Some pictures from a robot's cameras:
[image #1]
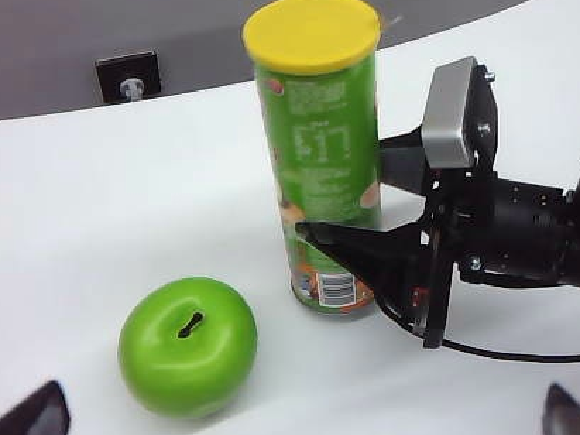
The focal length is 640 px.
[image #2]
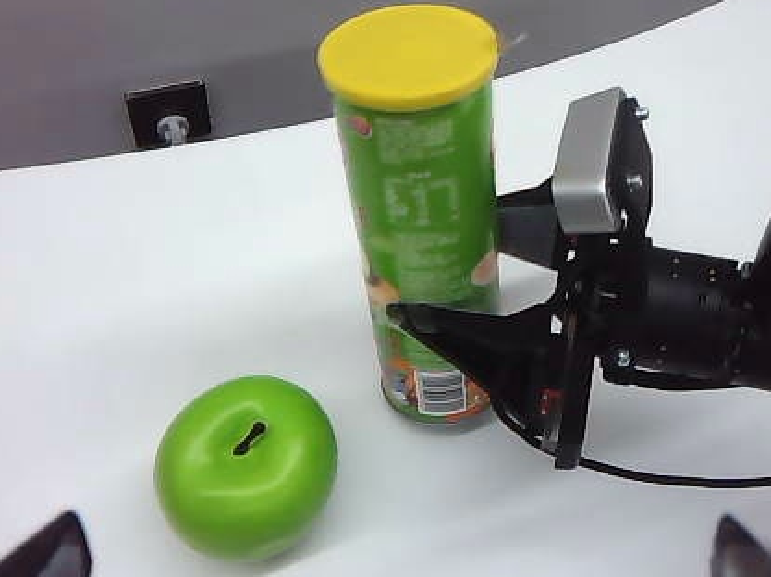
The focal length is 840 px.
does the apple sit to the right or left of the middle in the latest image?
left
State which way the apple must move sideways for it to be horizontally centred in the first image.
right
